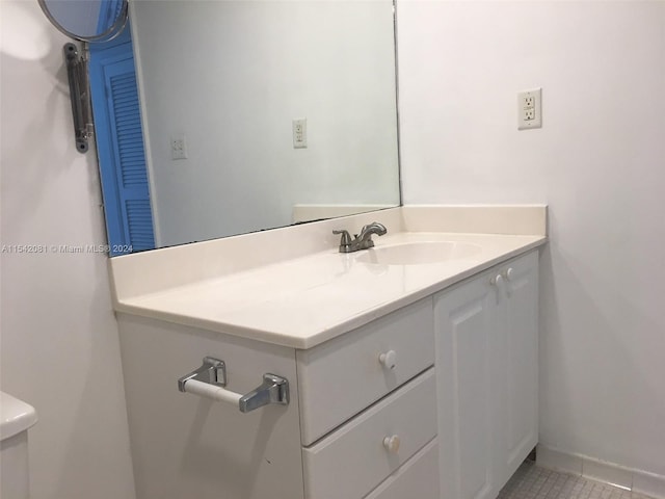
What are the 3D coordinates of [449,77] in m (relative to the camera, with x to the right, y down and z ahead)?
(0.39, -0.58, 1.83)

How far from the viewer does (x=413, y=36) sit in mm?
1897

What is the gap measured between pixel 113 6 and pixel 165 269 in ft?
1.80

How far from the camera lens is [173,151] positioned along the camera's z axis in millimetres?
1356

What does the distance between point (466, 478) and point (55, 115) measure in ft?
3.95

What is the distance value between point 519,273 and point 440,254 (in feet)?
0.84

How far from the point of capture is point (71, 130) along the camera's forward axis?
1.03 m

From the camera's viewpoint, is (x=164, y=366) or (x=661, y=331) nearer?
(x=164, y=366)

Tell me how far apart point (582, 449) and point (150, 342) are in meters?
1.41

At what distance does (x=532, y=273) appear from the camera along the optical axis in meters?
1.68

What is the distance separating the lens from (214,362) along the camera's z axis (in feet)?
3.13

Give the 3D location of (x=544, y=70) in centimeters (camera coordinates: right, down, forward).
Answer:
(64, -54, 164)

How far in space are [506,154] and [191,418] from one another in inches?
49.5

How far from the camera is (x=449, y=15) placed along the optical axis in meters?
1.79

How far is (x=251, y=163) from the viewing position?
5.42 feet

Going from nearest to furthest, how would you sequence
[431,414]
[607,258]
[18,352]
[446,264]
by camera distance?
1. [18,352]
2. [431,414]
3. [446,264]
4. [607,258]

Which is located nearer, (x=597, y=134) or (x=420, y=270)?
(x=420, y=270)

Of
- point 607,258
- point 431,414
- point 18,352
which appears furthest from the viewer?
point 607,258

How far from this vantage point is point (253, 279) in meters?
1.30

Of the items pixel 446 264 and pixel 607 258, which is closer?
pixel 446 264

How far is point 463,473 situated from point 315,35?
4.70ft

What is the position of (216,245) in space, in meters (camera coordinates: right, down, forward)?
(-0.28, -0.01, 1.32)

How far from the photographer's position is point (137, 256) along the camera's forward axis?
1143 millimetres
